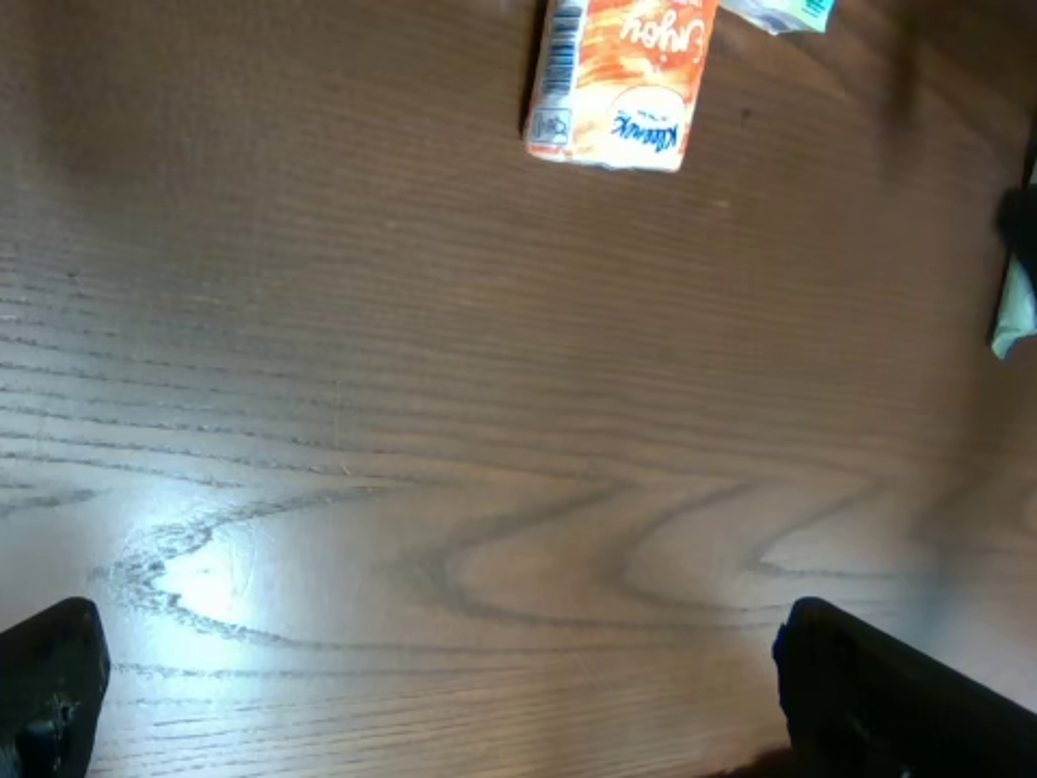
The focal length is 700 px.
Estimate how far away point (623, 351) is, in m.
0.303
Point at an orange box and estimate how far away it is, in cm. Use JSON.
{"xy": [625, 46], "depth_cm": 22.0}
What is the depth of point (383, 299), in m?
0.251
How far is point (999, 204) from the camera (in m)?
0.377
